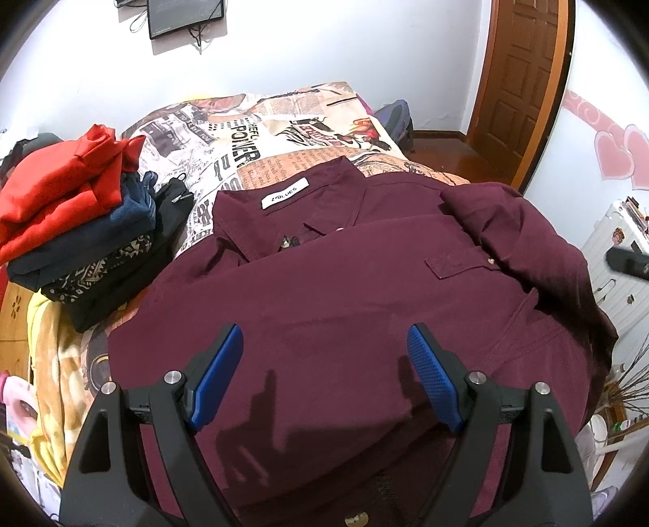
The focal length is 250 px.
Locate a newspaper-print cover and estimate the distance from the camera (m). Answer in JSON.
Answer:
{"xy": [284, 126], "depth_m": 0.580}

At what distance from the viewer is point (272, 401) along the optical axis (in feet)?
0.479

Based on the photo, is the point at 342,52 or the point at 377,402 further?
the point at 342,52

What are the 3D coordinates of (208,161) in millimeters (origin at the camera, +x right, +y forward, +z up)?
(-208, 383, 179)

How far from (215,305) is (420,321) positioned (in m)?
0.174

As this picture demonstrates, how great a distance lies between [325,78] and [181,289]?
1519 millimetres

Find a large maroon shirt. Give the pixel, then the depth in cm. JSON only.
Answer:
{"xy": [325, 292], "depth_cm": 20.3}

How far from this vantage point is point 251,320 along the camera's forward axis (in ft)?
0.649

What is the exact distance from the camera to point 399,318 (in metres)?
0.163

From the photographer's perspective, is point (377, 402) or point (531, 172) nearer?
point (377, 402)

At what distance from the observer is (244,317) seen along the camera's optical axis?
0.657 feet

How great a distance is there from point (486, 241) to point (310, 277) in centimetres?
17.3

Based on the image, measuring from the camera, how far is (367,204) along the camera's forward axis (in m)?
0.274

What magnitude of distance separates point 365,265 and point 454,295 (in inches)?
2.99

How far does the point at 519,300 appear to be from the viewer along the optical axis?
0.506ft

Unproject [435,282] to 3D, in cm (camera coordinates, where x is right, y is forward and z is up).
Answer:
(8.5, 17.9, -1.6)

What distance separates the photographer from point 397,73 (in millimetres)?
1294

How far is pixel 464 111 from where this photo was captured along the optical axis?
1.687m

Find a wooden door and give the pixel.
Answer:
(523, 81)
